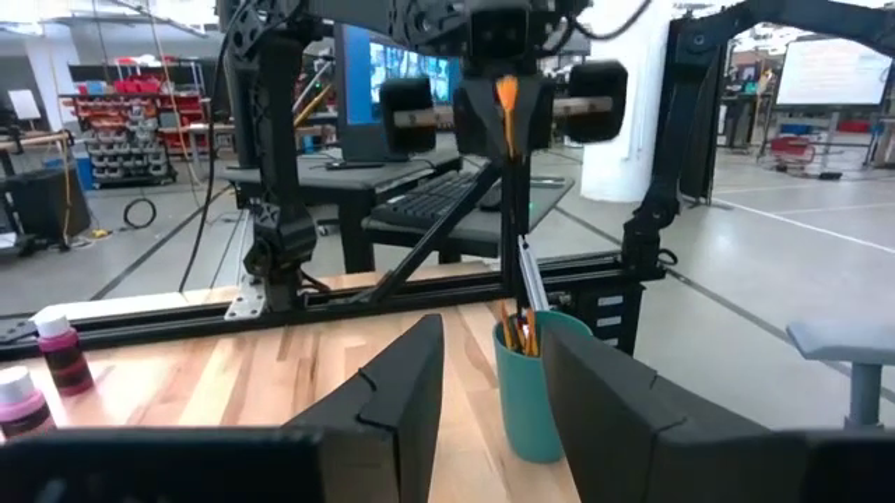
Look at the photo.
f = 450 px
Relative to the end effector, the teal cup falls on the right.
Viewed through the wrist-mounted camera, the teal cup is displaced vertically from the gripper's boresight by 22.8 cm down.
